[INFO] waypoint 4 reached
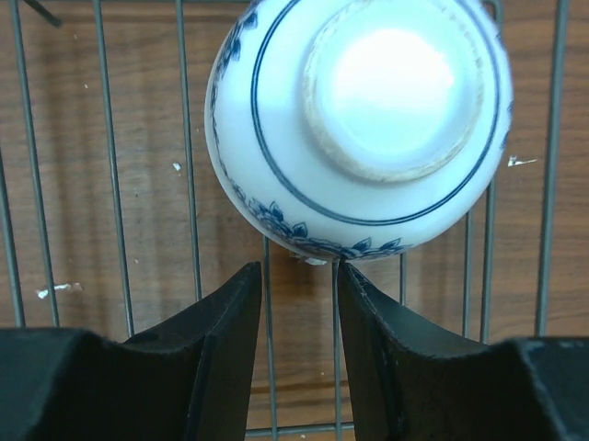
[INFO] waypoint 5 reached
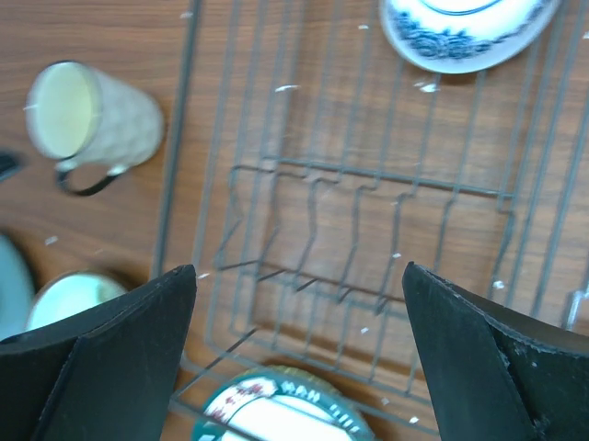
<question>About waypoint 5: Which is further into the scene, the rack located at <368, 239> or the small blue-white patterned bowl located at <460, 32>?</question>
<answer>rack</answer>
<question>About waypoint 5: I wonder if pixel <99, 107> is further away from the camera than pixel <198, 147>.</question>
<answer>no</answer>
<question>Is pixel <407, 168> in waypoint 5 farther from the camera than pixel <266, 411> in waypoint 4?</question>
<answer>yes</answer>
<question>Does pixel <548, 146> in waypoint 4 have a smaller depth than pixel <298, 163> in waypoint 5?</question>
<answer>yes</answer>
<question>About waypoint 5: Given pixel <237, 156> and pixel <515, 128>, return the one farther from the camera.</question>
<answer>pixel <237, 156></answer>
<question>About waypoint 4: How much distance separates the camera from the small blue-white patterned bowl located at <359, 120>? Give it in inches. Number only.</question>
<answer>3.7</answer>
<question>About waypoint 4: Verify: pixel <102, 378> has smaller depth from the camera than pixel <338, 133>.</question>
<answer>yes</answer>
